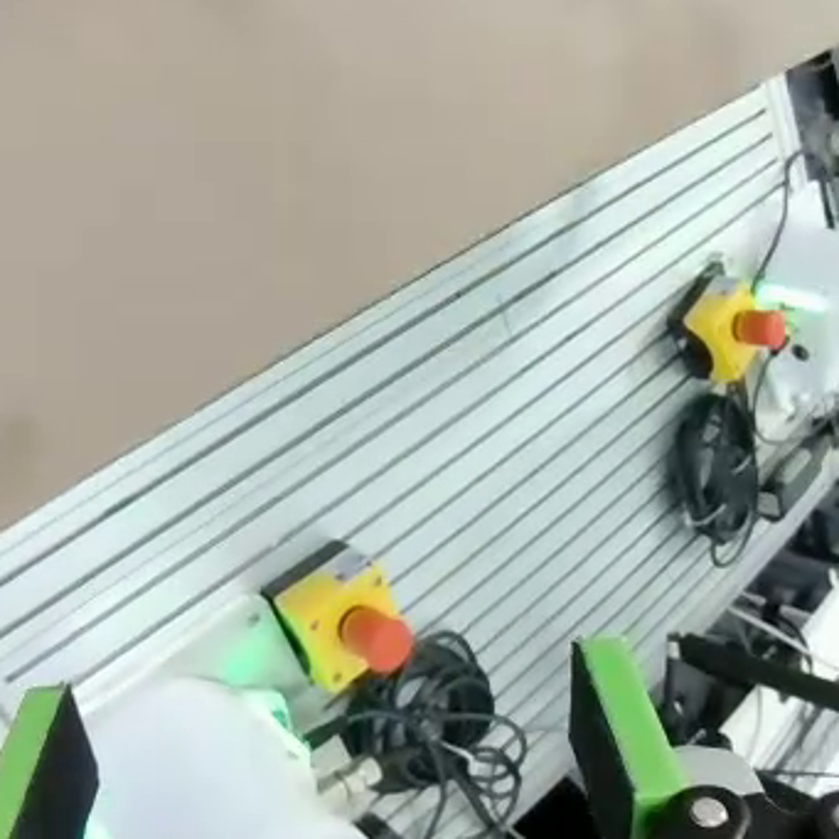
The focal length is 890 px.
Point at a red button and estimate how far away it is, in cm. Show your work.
Position in the image: (370, 633)
Opposite edges: (343, 623), (407, 655)
Size in pixels = sqrt((407 - 343)**2 + (655 - 623)**2) = 72 px
Physical size ~ 4.9 cm
Distance from the camera = focal length * physical size / size in pixels = 890 * 4.9 / 72 = 60.6 cm
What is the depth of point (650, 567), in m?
0.90
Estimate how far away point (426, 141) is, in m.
0.48
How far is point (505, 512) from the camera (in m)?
0.77
